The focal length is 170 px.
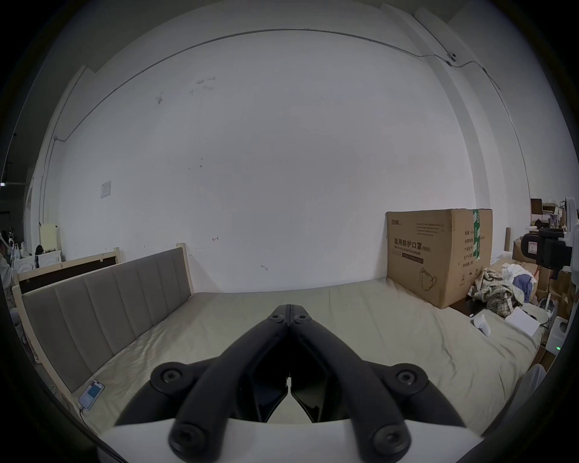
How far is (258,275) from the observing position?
1162mm

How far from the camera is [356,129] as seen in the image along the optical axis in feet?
3.573

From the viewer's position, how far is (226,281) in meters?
1.163

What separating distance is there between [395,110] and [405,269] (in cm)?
134.4

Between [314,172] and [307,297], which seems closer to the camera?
[307,297]

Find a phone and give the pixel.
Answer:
[91, 394]

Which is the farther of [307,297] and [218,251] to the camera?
[218,251]

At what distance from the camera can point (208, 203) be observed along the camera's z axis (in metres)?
1.123

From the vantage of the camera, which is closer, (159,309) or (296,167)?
(159,309)

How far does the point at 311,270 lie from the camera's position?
1.164m

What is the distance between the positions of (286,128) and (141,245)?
5.052 ft

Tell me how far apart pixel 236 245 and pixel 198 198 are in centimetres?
44.8

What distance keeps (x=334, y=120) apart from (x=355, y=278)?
47.16 inches

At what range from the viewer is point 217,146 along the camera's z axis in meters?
1.092

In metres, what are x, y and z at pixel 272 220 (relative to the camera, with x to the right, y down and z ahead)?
(-0.116, -0.080, 1.137)

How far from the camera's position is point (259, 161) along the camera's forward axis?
110.6 centimetres

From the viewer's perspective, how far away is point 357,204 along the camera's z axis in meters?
1.135

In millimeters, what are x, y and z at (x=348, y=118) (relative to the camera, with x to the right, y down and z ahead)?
(453, -878, 1082)
